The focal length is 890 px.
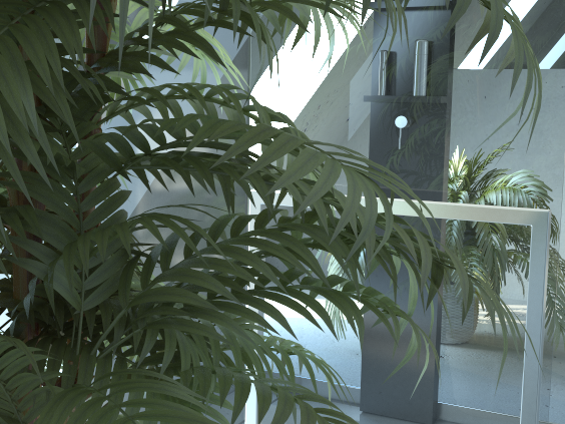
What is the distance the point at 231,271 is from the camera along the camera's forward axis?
2.69 feet

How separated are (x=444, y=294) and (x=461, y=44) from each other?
1.74 feet

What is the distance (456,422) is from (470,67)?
0.76 m

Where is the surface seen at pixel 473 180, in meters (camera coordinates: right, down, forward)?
(0.40, -0.07, 1.90)

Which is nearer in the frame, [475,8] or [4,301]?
[4,301]

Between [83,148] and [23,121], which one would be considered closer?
[23,121]

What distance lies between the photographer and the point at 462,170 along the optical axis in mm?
1912

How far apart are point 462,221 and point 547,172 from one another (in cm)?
20

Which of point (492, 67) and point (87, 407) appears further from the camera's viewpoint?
point (492, 67)

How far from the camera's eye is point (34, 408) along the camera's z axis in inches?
33.1

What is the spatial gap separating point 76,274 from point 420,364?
1285mm

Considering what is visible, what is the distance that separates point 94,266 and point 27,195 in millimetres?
193

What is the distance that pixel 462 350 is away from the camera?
6.41 ft

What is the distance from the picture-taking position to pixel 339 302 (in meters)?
0.89

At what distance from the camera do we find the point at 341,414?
83cm

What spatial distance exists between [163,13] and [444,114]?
1.11 metres

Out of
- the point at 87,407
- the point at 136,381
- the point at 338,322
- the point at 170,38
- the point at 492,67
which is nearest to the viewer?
the point at 87,407

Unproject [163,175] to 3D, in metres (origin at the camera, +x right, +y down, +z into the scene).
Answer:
(-0.30, -0.09, 2.23)

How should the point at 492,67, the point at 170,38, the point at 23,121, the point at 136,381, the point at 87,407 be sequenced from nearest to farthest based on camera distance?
the point at 23,121, the point at 87,407, the point at 136,381, the point at 170,38, the point at 492,67

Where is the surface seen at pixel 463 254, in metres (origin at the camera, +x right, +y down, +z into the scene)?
(0.38, 0.09, 1.93)

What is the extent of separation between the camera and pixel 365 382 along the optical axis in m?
2.06

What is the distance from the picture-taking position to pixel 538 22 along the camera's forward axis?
1.82 m

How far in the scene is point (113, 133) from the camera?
2.69 feet
